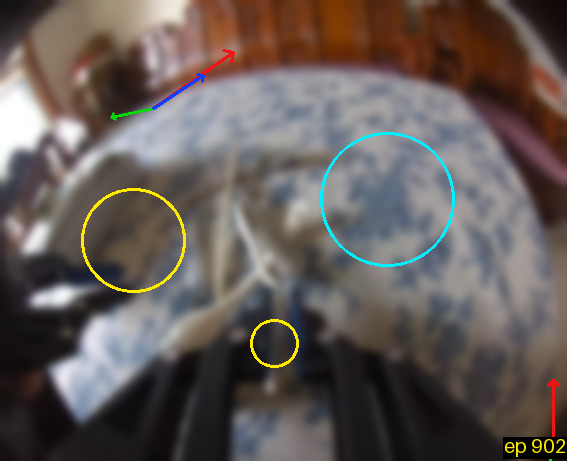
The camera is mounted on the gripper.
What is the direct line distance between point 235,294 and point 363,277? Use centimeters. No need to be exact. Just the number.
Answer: 9
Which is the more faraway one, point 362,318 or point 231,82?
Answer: point 231,82
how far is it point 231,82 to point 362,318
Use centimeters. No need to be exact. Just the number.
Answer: 66
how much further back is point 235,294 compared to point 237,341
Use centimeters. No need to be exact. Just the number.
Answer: 7
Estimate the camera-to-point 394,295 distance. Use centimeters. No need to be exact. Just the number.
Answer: 13
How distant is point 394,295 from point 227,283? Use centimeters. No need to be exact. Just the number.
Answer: 12
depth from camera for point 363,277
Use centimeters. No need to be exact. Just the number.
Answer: 14
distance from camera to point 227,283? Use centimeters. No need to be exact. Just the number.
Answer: 16
